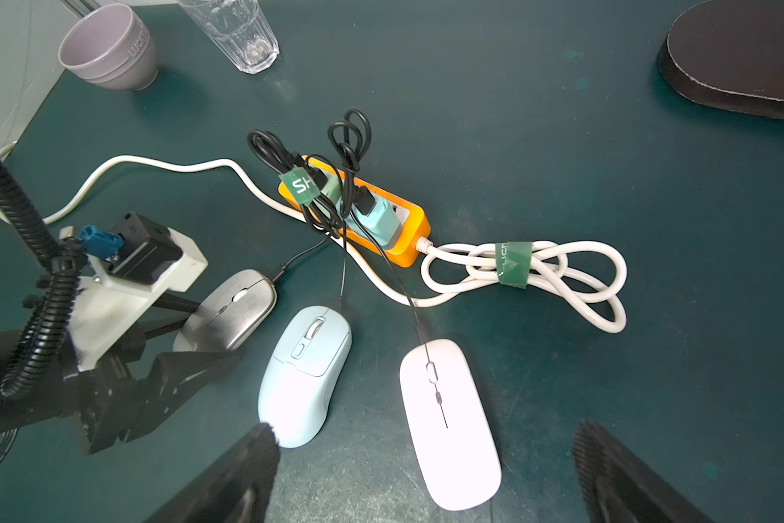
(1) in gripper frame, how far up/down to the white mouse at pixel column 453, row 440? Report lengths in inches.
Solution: For the arm to point straight at the white mouse at pixel column 453, row 440, its up/down shift in the gripper frame is 4.8 in down.
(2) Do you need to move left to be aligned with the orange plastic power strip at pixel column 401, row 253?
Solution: Yes.
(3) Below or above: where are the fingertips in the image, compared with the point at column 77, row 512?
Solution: In the image, the fingertips are above the point at column 77, row 512.
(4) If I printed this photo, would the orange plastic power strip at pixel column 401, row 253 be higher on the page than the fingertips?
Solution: Yes.
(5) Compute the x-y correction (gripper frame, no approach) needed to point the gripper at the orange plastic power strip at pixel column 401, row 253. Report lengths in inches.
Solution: The sideways and vertical offset from the gripper's axis to the orange plastic power strip at pixel column 401, row 253 is 0.8 in left and 1.0 in down.
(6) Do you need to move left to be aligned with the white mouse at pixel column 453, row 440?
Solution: No.
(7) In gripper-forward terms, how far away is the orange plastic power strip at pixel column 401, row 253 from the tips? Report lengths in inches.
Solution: The gripper's remaining advance to be level with the orange plastic power strip at pixel column 401, row 253 is 7.5 in.
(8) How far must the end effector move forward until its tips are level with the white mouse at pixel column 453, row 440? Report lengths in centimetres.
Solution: Ignoring sideways offset, the white mouse at pixel column 453, row 440 is ahead of the fingertips along the gripper's pointing direction by 8.9 cm.
